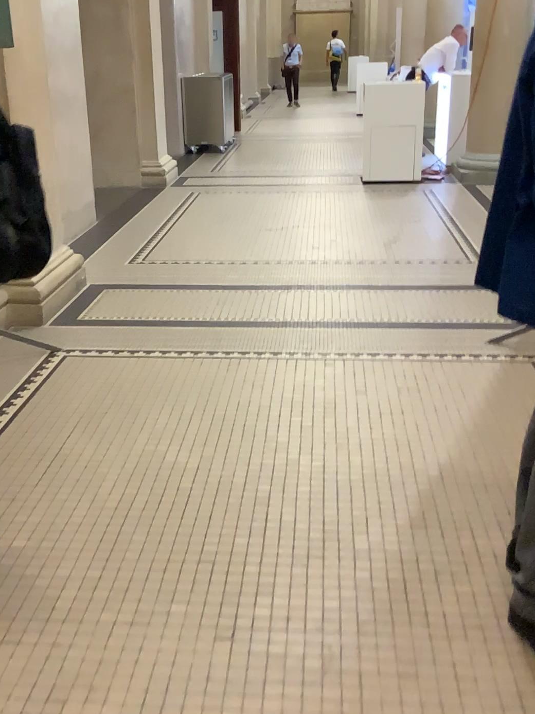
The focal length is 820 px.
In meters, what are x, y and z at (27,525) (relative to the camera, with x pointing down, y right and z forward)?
(0.52, -0.75, 2.56)

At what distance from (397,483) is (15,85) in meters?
2.91

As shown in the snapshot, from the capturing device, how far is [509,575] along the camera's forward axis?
2.07 metres

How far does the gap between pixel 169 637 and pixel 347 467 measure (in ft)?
3.30

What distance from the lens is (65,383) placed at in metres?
3.63

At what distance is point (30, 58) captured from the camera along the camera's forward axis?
4270mm

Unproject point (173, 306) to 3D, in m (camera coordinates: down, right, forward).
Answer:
(-0.29, -0.52, 4.54)

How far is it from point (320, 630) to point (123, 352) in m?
2.16

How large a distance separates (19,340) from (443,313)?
2206 mm

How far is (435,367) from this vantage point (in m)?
3.76

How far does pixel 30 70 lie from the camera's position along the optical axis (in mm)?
4284

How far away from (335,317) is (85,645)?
2611 mm

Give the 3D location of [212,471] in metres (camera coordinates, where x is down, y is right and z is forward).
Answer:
(0.40, -0.19, 2.87)

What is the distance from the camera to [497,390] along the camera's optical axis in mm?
3472

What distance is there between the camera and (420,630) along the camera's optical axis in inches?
83.3

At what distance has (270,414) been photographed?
3320 mm

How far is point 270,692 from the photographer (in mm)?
1915
